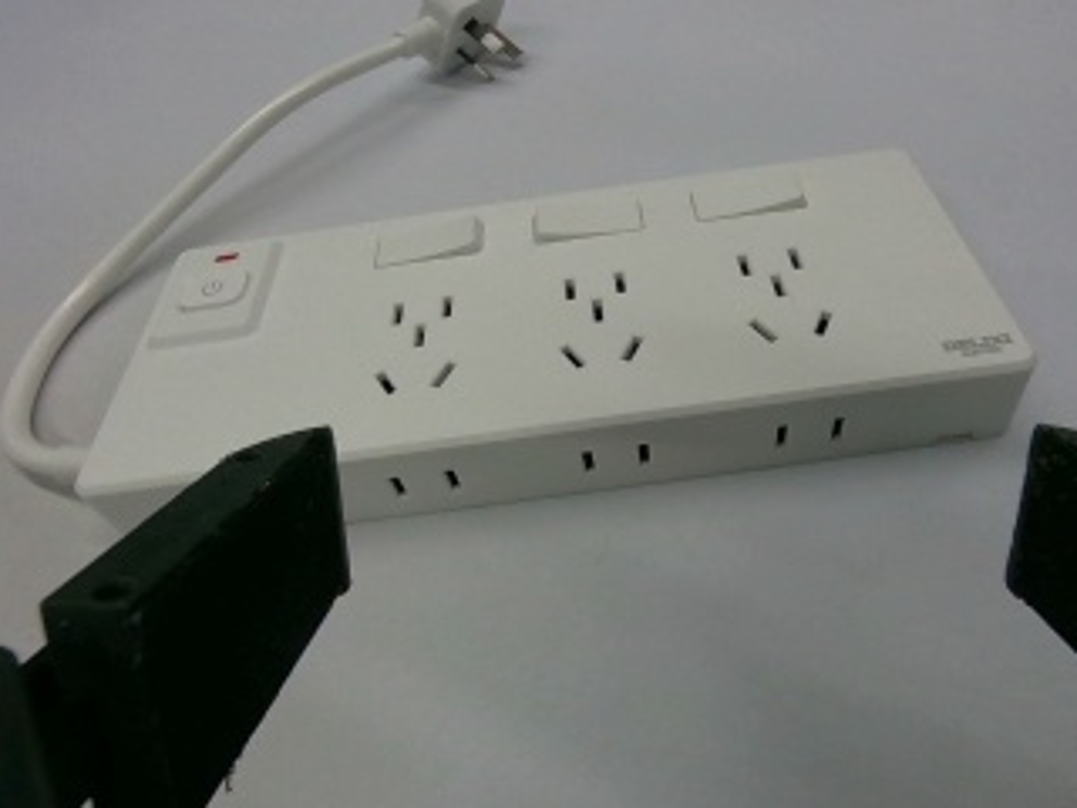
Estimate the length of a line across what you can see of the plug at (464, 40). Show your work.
Physical size ≈ 3.7 cm
Edge pixels: (422, 40), (513, 40)
Size in the image = 513 − 422 = 91 px
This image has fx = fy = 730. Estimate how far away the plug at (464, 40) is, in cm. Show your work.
Distance from the camera = focal length × physical size ÷ size in the image = 730 × 3.7 ÷ 91 = 29.7 cm
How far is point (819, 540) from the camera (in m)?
0.160
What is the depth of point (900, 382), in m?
0.156
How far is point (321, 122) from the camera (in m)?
0.298
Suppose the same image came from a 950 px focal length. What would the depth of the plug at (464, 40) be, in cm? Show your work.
Distance from the camera = focal length × physical size ÷ size in the image = 950 × 3.7 ÷ 91 = 38.6 cm
